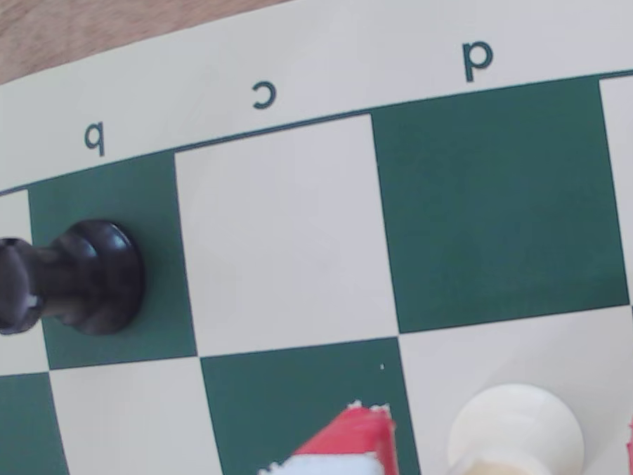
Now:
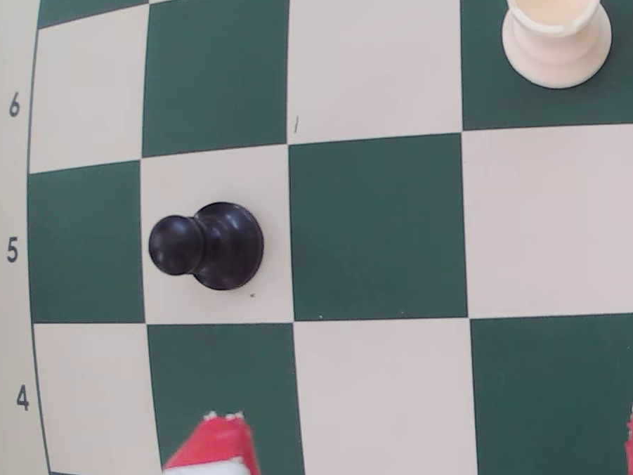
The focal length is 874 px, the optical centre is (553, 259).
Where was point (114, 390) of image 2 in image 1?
out of view
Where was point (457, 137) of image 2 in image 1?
out of view
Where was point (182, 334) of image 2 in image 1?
out of view
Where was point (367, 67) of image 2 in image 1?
out of view
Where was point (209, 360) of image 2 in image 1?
out of view
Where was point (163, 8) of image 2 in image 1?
out of view
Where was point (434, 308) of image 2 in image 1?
out of view
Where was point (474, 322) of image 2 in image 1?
out of view
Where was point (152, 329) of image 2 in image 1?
out of view
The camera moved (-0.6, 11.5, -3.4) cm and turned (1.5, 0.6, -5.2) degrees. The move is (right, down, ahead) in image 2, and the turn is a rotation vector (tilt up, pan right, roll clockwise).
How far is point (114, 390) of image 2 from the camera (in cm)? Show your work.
Match in image 1: out of view, so can't triangulate
Depth by eye ≈ 17.6 cm
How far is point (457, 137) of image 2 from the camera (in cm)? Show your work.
Match in image 1: out of view, so can't triangulate
Depth by eye ≈ 17.3 cm
